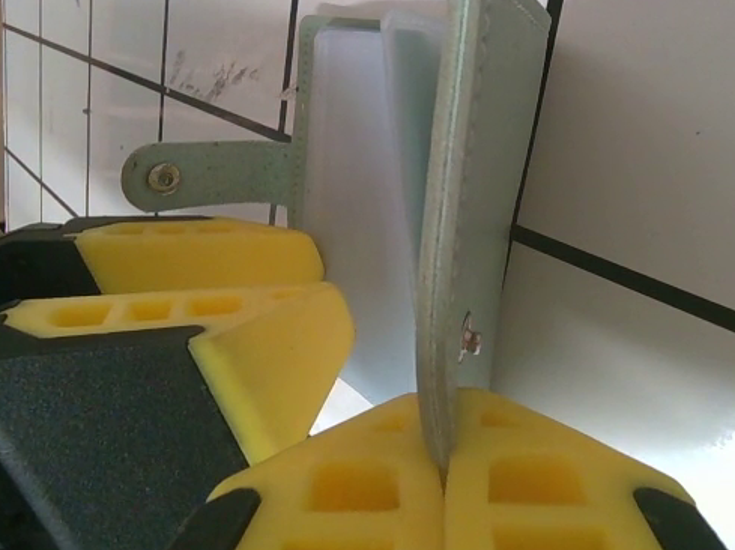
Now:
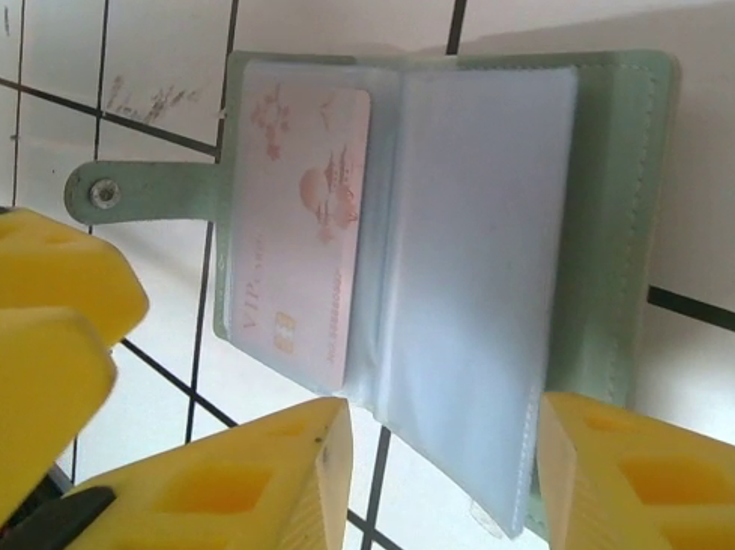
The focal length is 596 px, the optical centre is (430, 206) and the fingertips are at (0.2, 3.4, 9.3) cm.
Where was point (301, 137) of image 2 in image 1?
[371, 115]
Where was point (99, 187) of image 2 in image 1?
[158, 171]
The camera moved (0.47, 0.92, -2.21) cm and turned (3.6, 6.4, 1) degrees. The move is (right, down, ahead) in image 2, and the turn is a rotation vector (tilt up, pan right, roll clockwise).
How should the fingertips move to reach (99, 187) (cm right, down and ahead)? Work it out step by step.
Match in image 1: (158, 171)
Lens distortion: small
With the camera's turn undone = (158, 171) rotated by (-3.6, -6.4, -1) degrees = (73, 213)
Disparity in x = 73 - 99 = -26 px
Pixels from centre = 73 - 430 = -357 px
Depth = (focal length * move right - pixels from centre * move ahead) / disparity = (596 * 0.47 - (-357) * (-2.21)) / (-26) = (280.12 - 788.97) / (-26) = -508.85 / (-26) = 19.6 cm
Right of the camera = (x - centre x) * depth / focal length = (99 - 430) * 19.6 / 596 = -10.9 cm
Down from the camera = (y - centre y) * depth / focal length = (187 - 206) * 19.6 / 596 = -0.6 cm
From the fingertips = (right, down, depth) - fingertips = (-10.9, -0.6, 19.6) - (0.2, 3.4, 9.3) = (-11.1, -4.0, 10.3) cm
Would closing now pinch that exact spot? no
